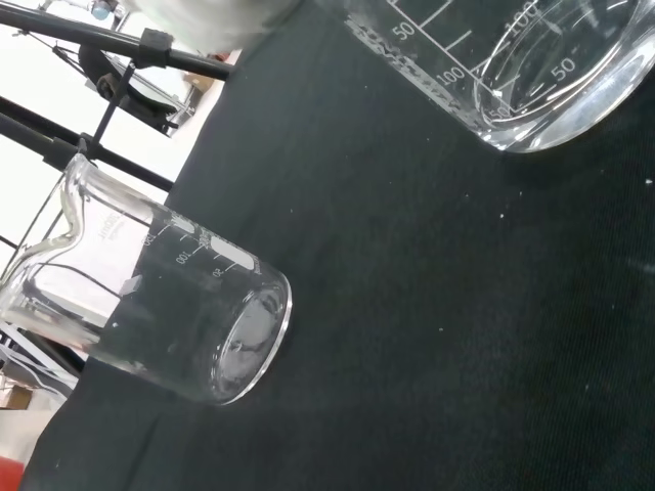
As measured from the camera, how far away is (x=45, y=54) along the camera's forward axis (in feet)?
14.188

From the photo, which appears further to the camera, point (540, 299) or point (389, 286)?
point (389, 286)

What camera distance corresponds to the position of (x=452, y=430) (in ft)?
0.490

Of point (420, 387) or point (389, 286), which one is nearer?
point (420, 387)

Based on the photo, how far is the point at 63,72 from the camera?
13.384 feet

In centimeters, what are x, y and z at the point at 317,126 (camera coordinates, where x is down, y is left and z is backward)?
(-6.7, 0.7, -34.6)

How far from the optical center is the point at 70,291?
0.210m

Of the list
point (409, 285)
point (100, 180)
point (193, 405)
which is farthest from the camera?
point (193, 405)

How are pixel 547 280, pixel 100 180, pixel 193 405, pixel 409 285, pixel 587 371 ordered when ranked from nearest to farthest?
pixel 587 371 < pixel 547 280 < pixel 409 285 < pixel 100 180 < pixel 193 405

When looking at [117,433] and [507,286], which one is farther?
[117,433]

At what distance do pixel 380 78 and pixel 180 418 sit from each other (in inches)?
7.41

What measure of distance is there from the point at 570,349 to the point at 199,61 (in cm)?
61.6

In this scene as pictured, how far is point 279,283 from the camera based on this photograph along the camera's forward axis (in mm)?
257

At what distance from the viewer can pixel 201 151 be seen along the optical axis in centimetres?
57.8

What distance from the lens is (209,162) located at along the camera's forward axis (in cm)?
52.7

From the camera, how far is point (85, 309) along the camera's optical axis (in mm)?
214

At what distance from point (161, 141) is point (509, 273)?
296.0 cm

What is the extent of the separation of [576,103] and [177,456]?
21.2 centimetres

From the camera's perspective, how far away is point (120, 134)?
9.510 ft

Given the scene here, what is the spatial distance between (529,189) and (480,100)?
2.8 centimetres

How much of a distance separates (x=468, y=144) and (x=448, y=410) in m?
0.095

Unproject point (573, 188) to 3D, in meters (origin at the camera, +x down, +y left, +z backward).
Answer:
(-0.015, -0.061, -0.158)

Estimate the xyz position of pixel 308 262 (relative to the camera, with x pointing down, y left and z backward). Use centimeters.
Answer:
(0.7, 0.9, -26.5)
